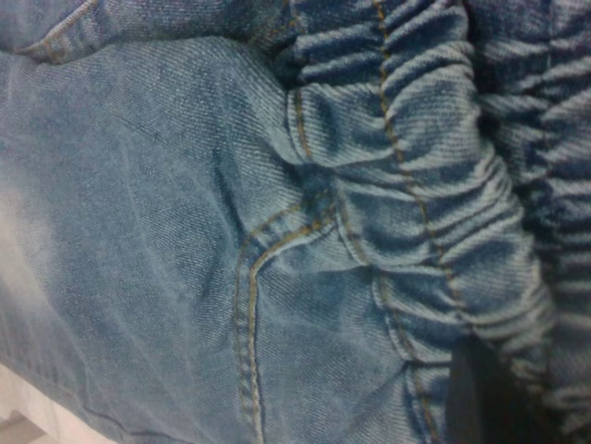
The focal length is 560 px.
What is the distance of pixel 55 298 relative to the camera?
28.0 centimetres

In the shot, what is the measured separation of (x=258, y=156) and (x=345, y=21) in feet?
0.128

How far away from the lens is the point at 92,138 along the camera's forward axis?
0.632 feet

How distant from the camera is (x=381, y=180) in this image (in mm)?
116

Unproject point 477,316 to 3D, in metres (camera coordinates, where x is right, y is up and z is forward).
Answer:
(0.037, -0.018, 0.112)

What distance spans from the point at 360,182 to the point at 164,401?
15.0cm

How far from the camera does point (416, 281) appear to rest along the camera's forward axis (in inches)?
4.80

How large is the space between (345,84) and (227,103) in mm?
34

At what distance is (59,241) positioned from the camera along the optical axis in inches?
9.89

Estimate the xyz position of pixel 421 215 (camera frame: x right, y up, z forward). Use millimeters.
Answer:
(26, 2, 113)

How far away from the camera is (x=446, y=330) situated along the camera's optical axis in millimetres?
120

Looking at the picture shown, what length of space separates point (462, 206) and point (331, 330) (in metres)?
0.055

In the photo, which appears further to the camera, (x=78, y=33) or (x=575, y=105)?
(x=78, y=33)

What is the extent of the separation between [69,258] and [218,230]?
116 millimetres

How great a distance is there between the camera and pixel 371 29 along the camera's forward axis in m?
0.110

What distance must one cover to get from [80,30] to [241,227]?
83 mm

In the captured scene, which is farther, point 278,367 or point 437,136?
point 278,367

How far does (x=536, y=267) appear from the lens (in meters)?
0.104

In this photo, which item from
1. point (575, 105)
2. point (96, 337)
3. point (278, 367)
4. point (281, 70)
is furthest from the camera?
point (96, 337)

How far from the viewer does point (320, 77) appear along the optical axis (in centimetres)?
11.9

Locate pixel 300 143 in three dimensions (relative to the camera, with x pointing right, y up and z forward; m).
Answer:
(0.002, 0.018, 0.122)

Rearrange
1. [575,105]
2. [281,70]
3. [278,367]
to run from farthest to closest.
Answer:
[278,367]
[281,70]
[575,105]

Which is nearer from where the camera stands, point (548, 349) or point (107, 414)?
point (548, 349)
